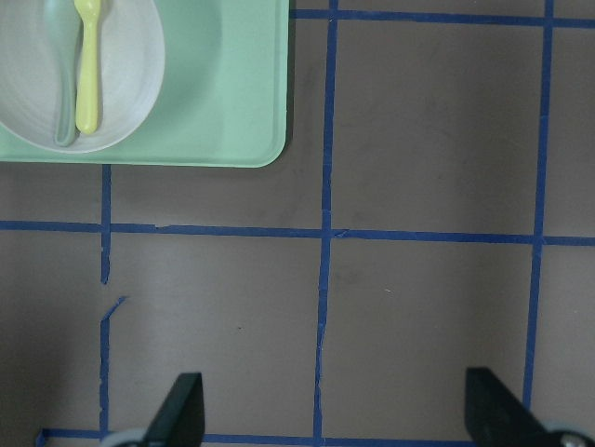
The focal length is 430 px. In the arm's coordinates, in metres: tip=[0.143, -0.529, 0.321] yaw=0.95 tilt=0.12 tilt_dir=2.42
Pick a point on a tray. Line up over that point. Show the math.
Tray: at (219, 112)
Where the gripper would land: (309, 279)
Offset right in the picture ≈ -0.095 m
Offset up in the picture ≈ 0.186 m
Picture right, in the arm's axes = (cos(yaw), sin(yaw)) = (cos(0.95), sin(0.95)) = (0.582, 0.813)
Picture up, in the arm's axes = (-sin(yaw), cos(yaw)) = (-0.813, 0.582)
Move = offset right × picture right + offset up × picture up = -0.095 × (0.582, 0.813) + 0.186 × (-0.813, 0.582) = (-0.207, 0.031) m
Target = tip + move = (0.143, -0.529) + (-0.207, 0.031) = (-0.064, -0.498) m
Length of the move = √((-0.207)² + 0.031²) = 0.209 m
Lined up already (within 0.02 m)? 0.209 ≥ 0.02, so no
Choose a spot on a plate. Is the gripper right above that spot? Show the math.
Plate: at (131, 32)
Where the gripper would land: (309, 279)
Offset right in the picture ≈ -0.188 m
Offset up in the picture ≈ 0.273 m
Picture right, in the arm's axes = (cos(yaw), sin(yaw)) = (cos(0.95), sin(0.95)) = (0.582, 0.813)
Picture up, in the arm's axes = (-sin(yaw), cos(yaw)) = (-0.813, 0.582)
Move = offset right × picture right + offset up × picture up = -0.188 × (0.582, 0.813) + 0.273 × (-0.813, 0.582) = (-0.331, 0.006) m
Target = tip + move = (0.143, -0.529) + (-0.331, 0.006) = (-0.188, -0.523) m
Length of the move = √((-0.331)² + 0.006²) = 0.331 m
Lined up (within 0.02 m)? 0.331 ≥ 0.02, so no
